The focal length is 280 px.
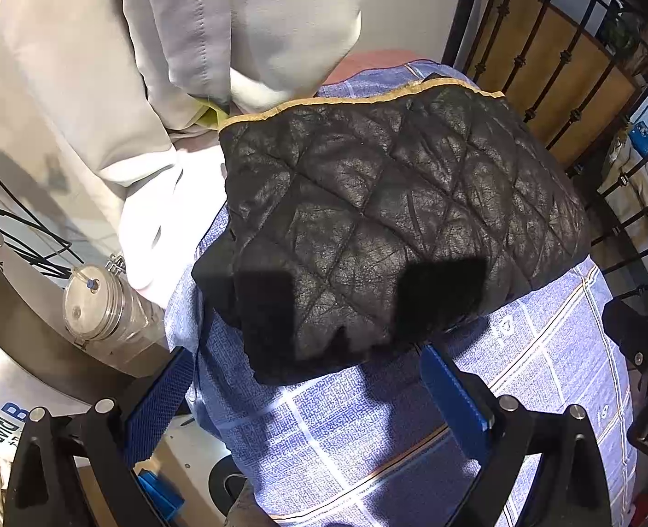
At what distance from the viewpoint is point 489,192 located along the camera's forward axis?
0.23 meters

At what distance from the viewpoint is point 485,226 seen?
0.23 m

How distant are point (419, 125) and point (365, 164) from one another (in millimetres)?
76

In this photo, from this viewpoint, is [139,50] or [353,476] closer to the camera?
[139,50]

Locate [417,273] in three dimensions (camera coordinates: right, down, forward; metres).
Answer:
(0.075, 0.008, 0.221)

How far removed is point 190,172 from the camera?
1.099 ft

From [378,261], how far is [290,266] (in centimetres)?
6.7

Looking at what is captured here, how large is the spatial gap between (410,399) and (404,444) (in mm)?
53

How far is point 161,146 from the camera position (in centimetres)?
28.6

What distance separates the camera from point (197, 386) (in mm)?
287

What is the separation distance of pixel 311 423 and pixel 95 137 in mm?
373

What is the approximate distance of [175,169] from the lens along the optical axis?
30.5 centimetres

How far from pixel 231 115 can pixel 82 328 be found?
0.31 m

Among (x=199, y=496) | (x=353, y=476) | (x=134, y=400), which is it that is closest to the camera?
(x=134, y=400)

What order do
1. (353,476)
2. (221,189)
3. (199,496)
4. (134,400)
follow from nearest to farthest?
(134,400), (353,476), (221,189), (199,496)

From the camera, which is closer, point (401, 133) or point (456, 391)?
point (456, 391)

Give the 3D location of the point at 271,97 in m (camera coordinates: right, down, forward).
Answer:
(-0.054, -0.175, 0.262)

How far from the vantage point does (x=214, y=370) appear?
0.918 ft

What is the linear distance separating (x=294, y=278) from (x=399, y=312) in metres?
0.09

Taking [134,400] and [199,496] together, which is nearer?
[134,400]

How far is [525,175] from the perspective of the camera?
245 mm

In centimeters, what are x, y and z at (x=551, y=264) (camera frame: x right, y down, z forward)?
(26.7, 0.1, 25.4)

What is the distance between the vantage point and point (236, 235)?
0.23 meters
